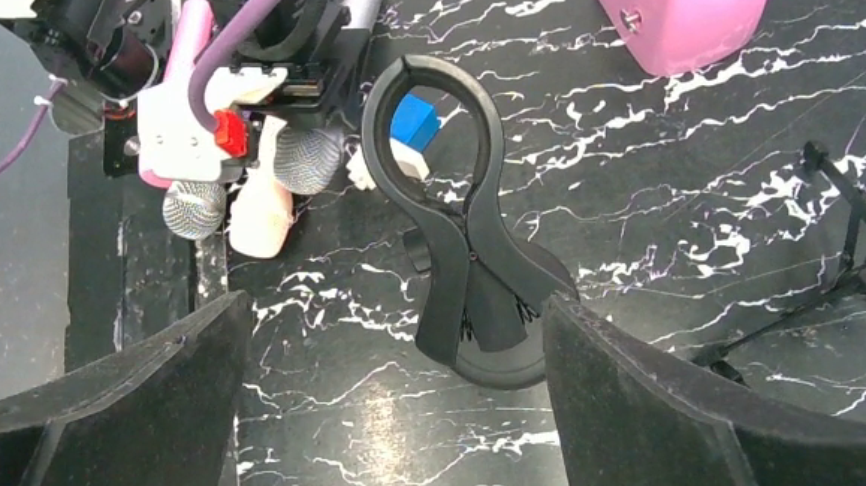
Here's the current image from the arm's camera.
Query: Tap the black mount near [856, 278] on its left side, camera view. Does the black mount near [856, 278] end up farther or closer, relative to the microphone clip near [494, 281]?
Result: Farther
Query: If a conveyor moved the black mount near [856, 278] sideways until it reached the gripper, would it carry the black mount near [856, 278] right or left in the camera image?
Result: Left
